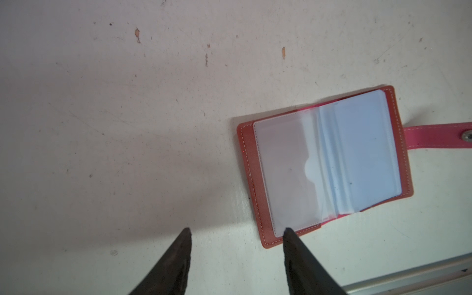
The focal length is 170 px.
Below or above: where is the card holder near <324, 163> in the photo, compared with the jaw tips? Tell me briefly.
The card holder near <324, 163> appears above the jaw tips in the photo.
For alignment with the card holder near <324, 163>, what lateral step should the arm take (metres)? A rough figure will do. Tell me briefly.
Probably 0.08 m right.
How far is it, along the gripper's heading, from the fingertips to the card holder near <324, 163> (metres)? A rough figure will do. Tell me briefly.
The card holder near <324, 163> is 0.06 m ahead.
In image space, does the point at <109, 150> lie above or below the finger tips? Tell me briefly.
The point at <109, 150> appears above the finger tips in the photo.
